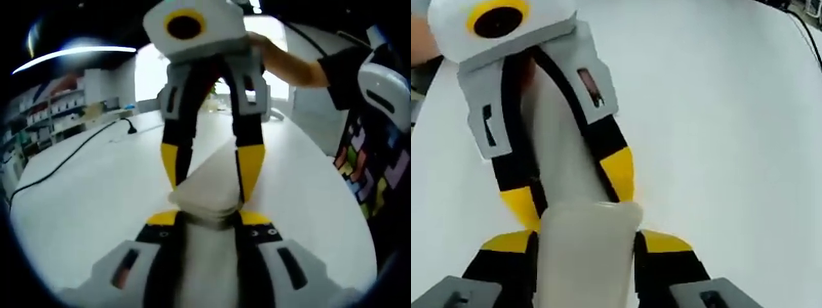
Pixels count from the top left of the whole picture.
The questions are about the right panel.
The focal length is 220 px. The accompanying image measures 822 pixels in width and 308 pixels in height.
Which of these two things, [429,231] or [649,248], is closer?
[649,248]

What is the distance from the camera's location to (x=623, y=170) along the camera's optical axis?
13.0 cm

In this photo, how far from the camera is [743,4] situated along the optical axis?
0.245 meters

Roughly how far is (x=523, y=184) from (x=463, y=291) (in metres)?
0.077

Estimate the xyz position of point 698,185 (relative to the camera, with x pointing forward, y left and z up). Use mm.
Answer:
(158, -64, -25)

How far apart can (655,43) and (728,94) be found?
9.1 centimetres

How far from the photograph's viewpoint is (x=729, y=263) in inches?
5.44

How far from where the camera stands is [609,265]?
4.23 inches

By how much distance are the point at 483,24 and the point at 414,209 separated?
0.199 m

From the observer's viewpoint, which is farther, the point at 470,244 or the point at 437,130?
the point at 437,130

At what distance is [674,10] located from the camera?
224mm

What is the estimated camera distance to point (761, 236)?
144mm

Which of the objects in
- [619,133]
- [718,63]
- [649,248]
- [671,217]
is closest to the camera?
[649,248]

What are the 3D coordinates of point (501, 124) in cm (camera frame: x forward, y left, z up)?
(11.3, 6.7, 1.7)

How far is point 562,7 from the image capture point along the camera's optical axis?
3.05 inches

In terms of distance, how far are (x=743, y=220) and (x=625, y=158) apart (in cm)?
11.5

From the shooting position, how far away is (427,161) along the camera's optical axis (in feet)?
0.513
